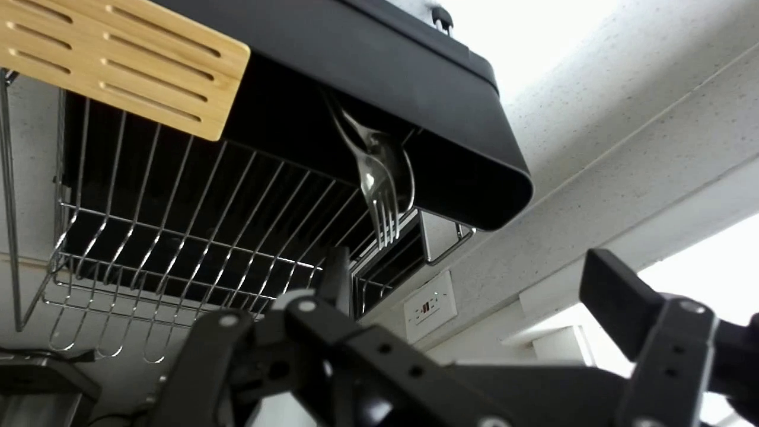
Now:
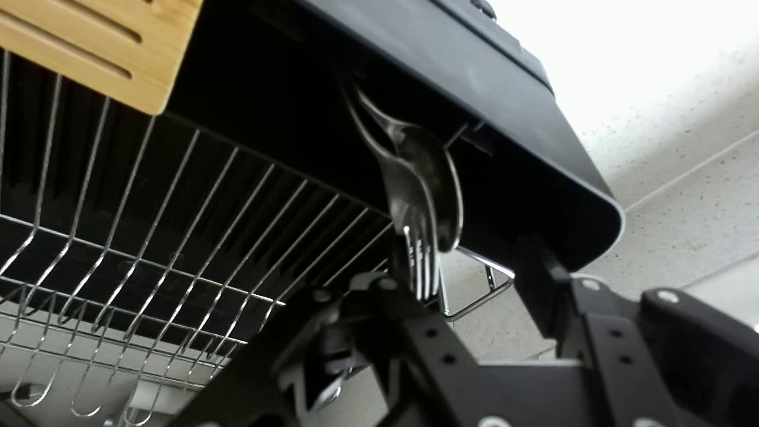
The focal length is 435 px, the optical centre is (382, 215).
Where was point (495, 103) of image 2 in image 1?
[434, 111]
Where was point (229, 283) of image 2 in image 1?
[258, 250]
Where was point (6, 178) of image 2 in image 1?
[85, 180]
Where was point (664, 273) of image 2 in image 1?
[614, 218]
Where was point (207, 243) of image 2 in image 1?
[239, 219]
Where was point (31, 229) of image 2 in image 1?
[103, 217]
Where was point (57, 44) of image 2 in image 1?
[158, 106]
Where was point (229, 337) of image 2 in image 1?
[261, 294]
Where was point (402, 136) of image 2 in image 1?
[372, 140]
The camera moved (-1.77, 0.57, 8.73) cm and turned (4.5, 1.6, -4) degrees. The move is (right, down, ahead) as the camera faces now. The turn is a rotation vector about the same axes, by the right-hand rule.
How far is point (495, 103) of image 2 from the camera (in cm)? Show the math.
Same point in image 1: (434, 111)
Lens distortion: small
Without the rotation = (434, 111) rotated by (-4.5, -1.6, 4) degrees = (427, 150)
Shift in x = 427 - 495 = -68 px
Pixels from centre = 427 - 382 = 45 px
Depth = (focal length * move right - pixels from centre * move ahead) / shift = (435 * (-1.77) - 45 * 8.73) / (-68) = (-769.95 - 392.85) / (-68) = -1162.8 / (-68) = 17.1 cm
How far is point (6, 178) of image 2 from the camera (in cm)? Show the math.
Same point in image 1: (85, 180)
Lens distortion: small
Without the rotation = (85, 180) rotated by (-4.5, -1.6, 4) degrees = (70, 193)
Shift in x = 70 - 6 = 64 px
Pixels from centre = 70 - 382 = -312 px
Depth = (focal length * move right - pixels from centre * move ahead) / shift = (435 * (-1.77) - (-312) * 8.73) / 64 = (-769.95 - (-2723.76)) / 64 = 1953.81 / 64 = 30.5 cm
